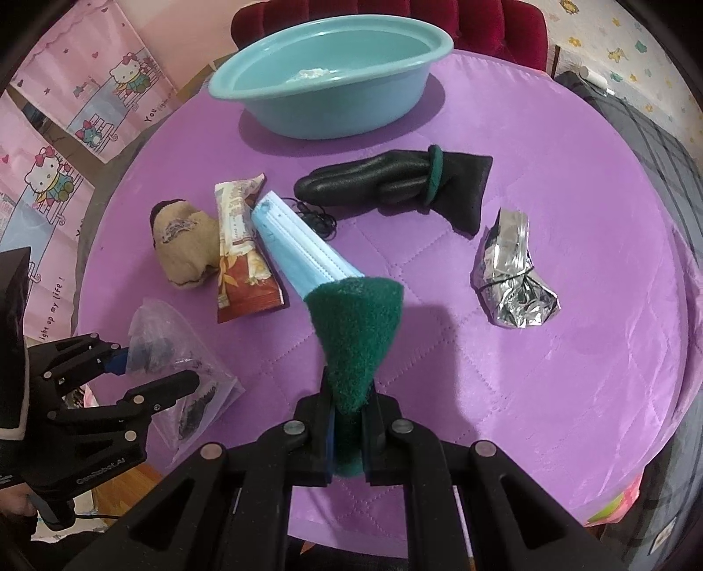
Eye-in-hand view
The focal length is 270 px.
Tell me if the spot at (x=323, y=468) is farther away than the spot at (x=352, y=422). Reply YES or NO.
NO.
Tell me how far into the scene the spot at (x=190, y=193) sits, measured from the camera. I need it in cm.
26.4
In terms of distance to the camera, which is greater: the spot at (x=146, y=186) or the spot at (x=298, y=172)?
spot at (x=146, y=186)
